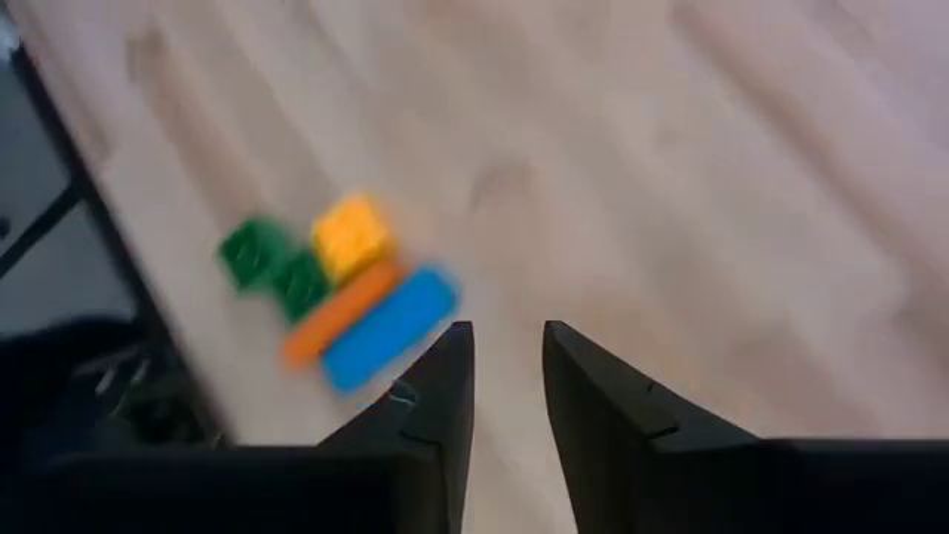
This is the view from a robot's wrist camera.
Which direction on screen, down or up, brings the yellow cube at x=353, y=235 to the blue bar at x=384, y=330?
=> down
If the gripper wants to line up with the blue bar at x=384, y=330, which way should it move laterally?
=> left
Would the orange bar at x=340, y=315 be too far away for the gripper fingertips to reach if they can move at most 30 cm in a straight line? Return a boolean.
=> false
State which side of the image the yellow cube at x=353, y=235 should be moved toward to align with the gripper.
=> right
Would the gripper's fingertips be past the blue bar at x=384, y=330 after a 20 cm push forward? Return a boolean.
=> true
